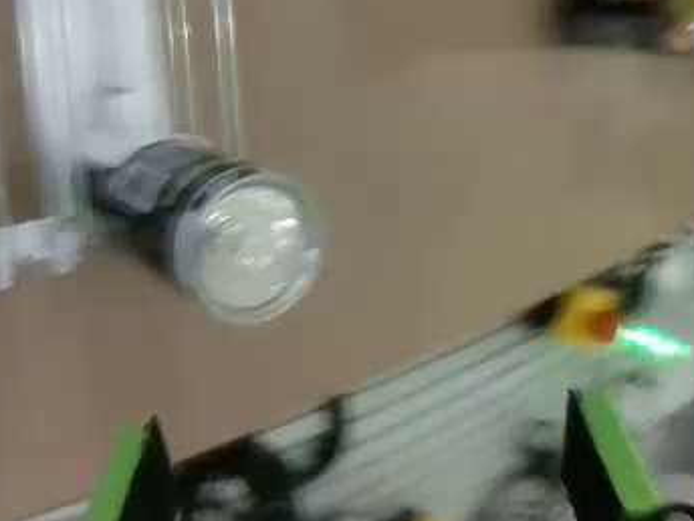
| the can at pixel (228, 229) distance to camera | 9.8 inches. |
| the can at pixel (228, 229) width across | 1.9 inches. |
